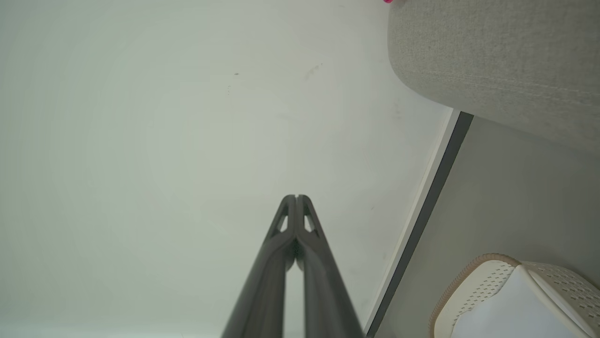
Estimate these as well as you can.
[request] What's the z-distance of the spot at column 510, row 61 from the camera, in cm? Number only.
[reply] 16.3
[request] Identify whichever of the spot at column 42, row 134 and the spot at column 153, row 29 lies farther from the camera.
[reply] spot at column 42, row 134
[request] checking depth order, the spot at column 66, row 129 or the spot at column 429, row 91 nearer the camera?
[reply] spot at column 429, row 91
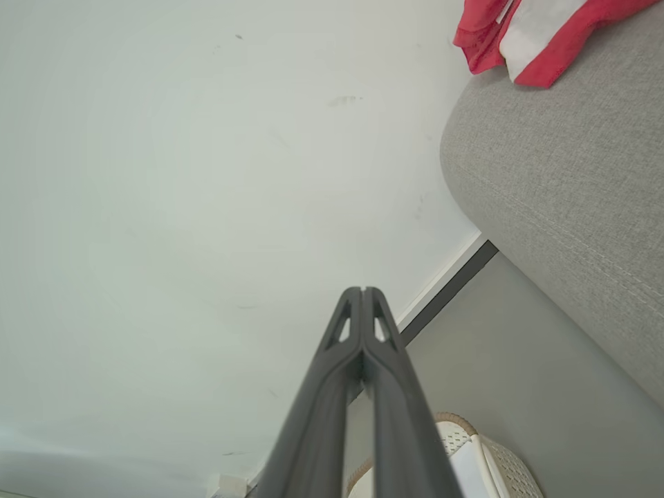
[request] What's the z-distance of the spot at column 332, row 200 from the camera, in cm? Number only.
[reply] 60.7
[request] Identify whichever of the spot at column 482, row 159 and the spot at column 11, row 407 lies farther from the camera.
[reply] spot at column 11, row 407
[request] checking depth order, the spot at column 602, row 456 or the spot at column 210, row 219 nearer the camera?
[reply] spot at column 602, row 456
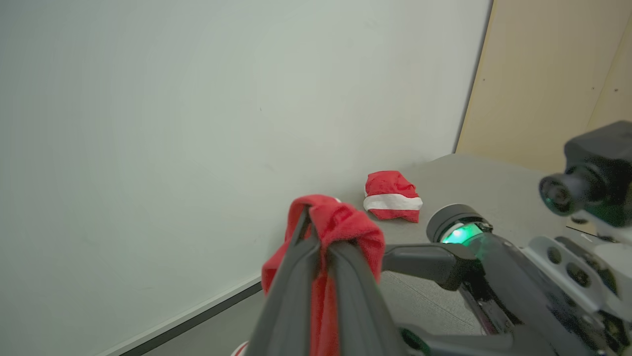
[request] What's the z-distance of the spot at column 529, row 26 from the camera, in cm? Number only.
[reply] 100.4
[request] Identify whichever of the spot at column 208, row 309 and the spot at column 494, row 111 lies farther from the camera.
[reply] spot at column 494, row 111
[request] checking depth order, the spot at column 551, row 157 or the spot at column 136, row 159 nearer the camera?
[reply] spot at column 136, row 159
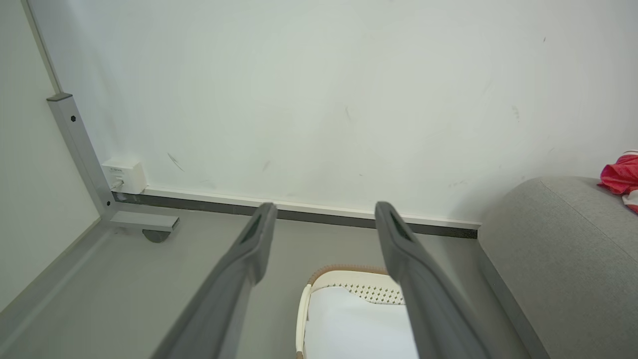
[request] What's the z-distance of the spot at column 77, row 259 from the camera, in cm? Number only.
[reply] 57.9
